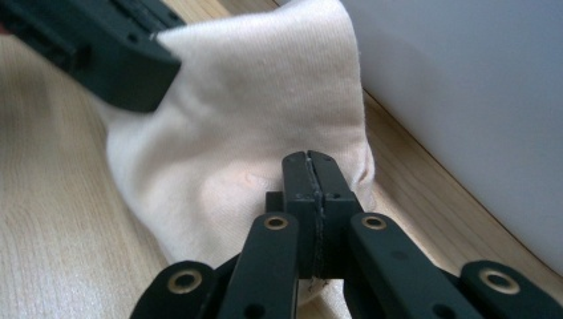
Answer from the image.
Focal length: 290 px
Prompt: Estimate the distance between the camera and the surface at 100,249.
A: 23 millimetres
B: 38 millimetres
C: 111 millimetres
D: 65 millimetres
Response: C

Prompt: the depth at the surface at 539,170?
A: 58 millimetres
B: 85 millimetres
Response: B

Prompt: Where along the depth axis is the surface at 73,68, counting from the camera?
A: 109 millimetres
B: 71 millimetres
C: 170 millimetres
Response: B

